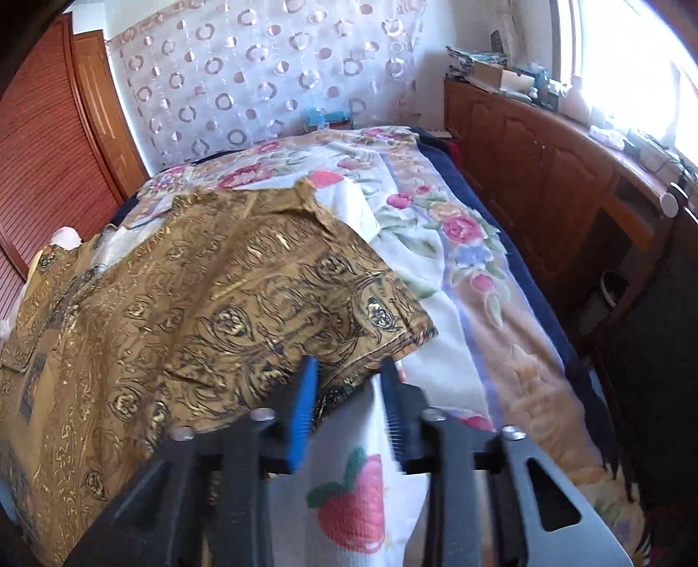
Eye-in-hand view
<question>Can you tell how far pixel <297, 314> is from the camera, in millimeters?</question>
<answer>Close to 140 millimeters.</answer>
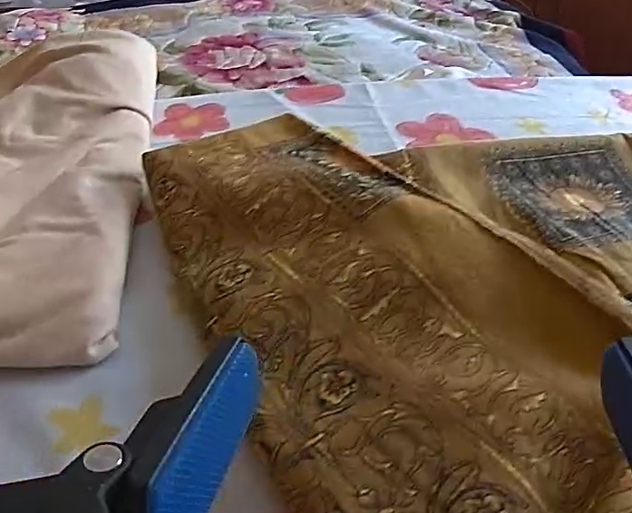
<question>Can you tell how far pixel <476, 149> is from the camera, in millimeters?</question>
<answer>Close to 326 millimeters.</answer>
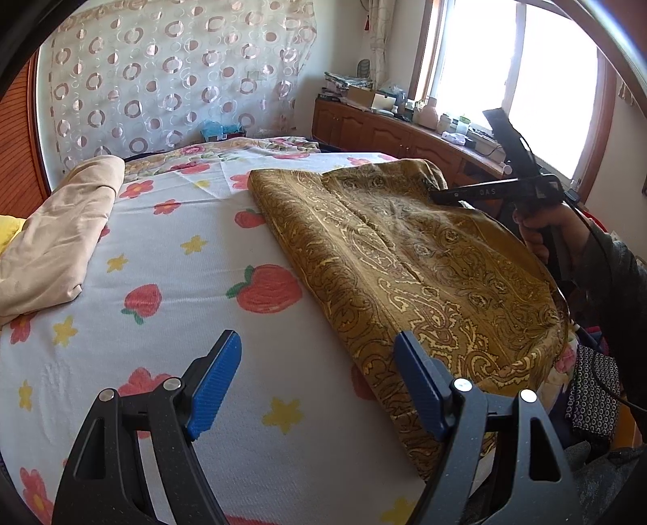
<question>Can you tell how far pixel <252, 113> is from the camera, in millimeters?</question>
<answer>Close to 1693 millimeters.</answer>
